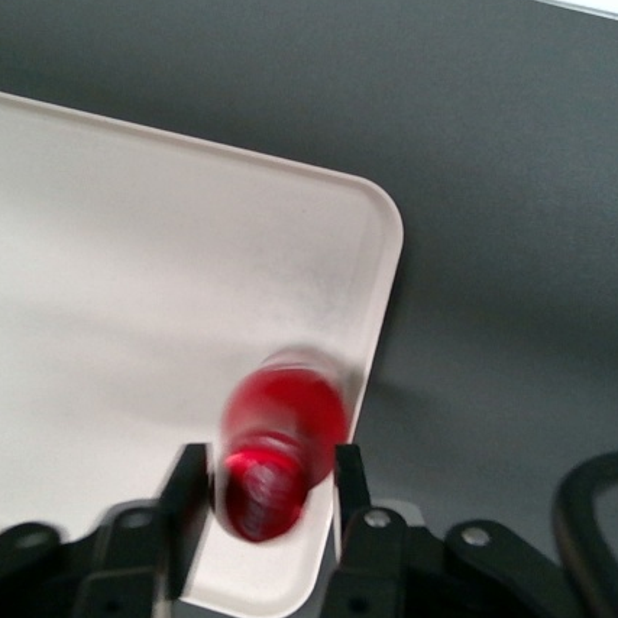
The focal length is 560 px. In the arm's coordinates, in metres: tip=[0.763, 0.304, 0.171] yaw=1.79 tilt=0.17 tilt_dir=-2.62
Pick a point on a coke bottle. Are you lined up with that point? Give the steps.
Coke bottle: pixel (284, 442)
Spot straight below the gripper: (262, 474)
Offset right in the image ≈ 0.007 m
Offset up in the image ≈ 0.011 m
Image right, in the arm's axes = (cos(yaw), sin(yaw)) = (cos(1.79), sin(1.79)) = (-0.217, 0.976)
Image up, in the arm's axes = (-sin(yaw), cos(yaw)) = (-0.976, -0.217)
Move = offset right × image right + offset up × image up = 0.007 × (-0.217, 0.976) + 0.011 × (-0.976, -0.217) = (-0.012, 0.004) m
Target = tip + move = (0.763, 0.304) + (-0.012, 0.004) = (0.751, 0.308) m
Length of the move = √((-0.012)² + 0.004²) = 0.013 m
Lined up (within 0.02 m)? 0.013 < 0.02, so yes
